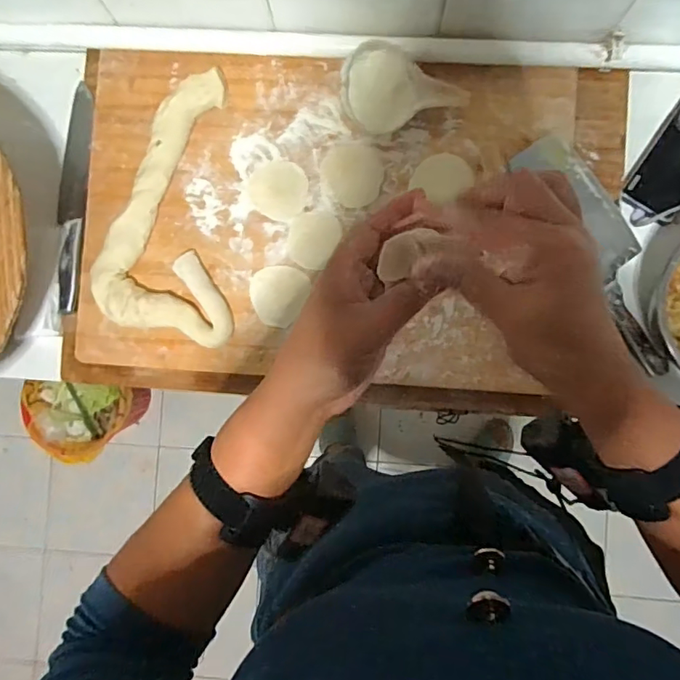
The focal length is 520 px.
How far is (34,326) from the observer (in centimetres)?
64.2

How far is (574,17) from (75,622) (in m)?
0.716

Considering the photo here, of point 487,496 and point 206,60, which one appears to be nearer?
point 487,496

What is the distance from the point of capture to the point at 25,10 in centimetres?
63.6

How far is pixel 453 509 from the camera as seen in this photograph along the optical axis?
41.3 cm

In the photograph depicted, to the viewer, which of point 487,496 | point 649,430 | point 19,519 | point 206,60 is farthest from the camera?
point 19,519

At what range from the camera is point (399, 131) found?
625 mm

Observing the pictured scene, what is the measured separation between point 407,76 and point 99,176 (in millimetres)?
394

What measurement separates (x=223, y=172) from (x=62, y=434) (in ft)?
2.764

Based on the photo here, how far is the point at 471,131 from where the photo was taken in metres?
0.618

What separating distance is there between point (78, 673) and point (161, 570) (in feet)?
0.215

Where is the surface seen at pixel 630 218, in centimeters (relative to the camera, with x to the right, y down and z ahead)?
(36.2, -15.2, 64.9)

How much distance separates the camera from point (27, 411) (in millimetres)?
1176

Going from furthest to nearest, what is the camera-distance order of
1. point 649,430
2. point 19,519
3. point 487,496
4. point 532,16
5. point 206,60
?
1. point 19,519
2. point 206,60
3. point 532,16
4. point 487,496
5. point 649,430

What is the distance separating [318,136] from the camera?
2.099ft

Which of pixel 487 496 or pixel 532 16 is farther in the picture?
pixel 532 16

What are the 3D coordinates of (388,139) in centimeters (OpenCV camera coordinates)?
(5.8, -24.1, 62.6)

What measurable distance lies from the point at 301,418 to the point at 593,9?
0.554 metres

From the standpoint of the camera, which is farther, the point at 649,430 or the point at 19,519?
the point at 19,519

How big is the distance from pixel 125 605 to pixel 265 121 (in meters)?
0.540

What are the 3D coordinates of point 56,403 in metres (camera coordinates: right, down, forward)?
(-0.649, 0.145, 1.191)

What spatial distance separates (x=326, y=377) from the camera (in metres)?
0.297

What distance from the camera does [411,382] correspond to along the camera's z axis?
0.622 m
